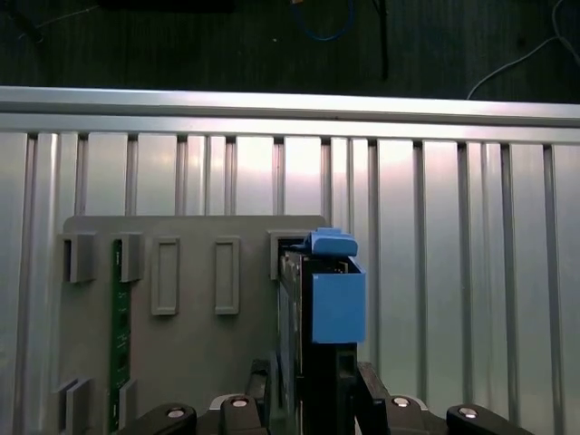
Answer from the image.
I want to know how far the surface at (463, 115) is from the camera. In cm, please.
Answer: It's 31.2 centimetres away.
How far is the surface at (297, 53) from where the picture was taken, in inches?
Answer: That's 45.5 inches.
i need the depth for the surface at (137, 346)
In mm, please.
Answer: Close to 274 millimetres.
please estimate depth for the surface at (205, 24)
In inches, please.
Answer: Somewhere near 44.9 inches.
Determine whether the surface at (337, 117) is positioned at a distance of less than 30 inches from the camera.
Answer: Yes.
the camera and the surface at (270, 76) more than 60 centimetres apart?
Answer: Yes.
